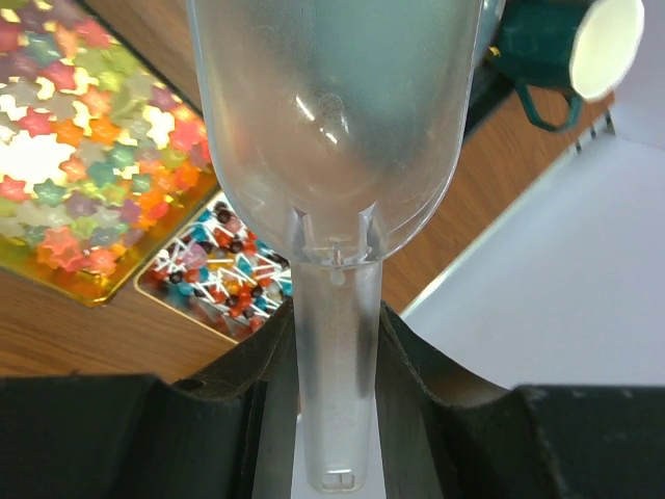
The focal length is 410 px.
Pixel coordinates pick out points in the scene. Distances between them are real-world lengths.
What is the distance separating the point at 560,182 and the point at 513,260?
143 millimetres

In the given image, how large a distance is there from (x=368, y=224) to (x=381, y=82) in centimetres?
3.4

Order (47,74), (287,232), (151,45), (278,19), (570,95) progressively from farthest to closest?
(570,95), (151,45), (47,74), (287,232), (278,19)

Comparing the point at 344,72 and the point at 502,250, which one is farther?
the point at 502,250

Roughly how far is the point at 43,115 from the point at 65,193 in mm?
57

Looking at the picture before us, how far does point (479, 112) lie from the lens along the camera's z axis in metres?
0.434

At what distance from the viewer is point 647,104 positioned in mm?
519

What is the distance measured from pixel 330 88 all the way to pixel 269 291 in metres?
0.360

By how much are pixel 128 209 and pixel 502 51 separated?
1.211 feet

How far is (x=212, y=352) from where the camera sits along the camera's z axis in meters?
0.462

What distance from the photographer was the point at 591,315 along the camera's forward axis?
1.613ft

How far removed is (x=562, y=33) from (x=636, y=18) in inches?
2.37

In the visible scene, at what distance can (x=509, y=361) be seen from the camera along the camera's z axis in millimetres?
518

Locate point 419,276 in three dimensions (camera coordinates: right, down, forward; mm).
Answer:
(106, 27, 556)

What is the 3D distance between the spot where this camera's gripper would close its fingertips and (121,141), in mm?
249

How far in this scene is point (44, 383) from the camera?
0.113 ft

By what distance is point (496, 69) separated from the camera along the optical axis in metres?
0.413

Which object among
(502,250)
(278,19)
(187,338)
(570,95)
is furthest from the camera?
(502,250)

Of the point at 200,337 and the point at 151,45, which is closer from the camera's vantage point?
the point at 151,45

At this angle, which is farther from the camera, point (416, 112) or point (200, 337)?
point (200, 337)

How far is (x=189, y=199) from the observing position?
1.102ft

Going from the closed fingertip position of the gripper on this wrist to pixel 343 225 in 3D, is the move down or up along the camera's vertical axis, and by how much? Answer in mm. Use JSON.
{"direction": "up", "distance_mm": 26}

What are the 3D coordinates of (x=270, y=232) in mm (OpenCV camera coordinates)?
(-18, -6, 106)

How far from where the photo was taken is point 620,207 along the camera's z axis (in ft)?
1.777

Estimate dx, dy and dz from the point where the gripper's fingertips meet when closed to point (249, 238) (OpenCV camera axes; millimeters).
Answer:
(-86, -35, 246)

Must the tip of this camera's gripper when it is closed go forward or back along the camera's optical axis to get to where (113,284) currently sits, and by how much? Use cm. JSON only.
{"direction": "forward", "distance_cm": 18.1}

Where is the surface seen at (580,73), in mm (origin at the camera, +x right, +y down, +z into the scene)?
(199, -152, 335)
